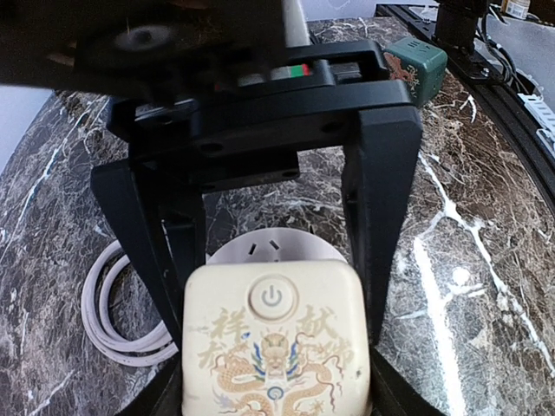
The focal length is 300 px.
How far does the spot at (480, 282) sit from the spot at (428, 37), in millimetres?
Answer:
Straight line: 382 mm.
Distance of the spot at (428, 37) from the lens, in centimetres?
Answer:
36.2 cm or so.
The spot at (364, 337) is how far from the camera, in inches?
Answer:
Depth: 3.1 in.
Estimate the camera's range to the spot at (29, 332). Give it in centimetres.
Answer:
Around 19.5 cm.
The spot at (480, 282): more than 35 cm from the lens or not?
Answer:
No
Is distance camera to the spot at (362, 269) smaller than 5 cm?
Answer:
No
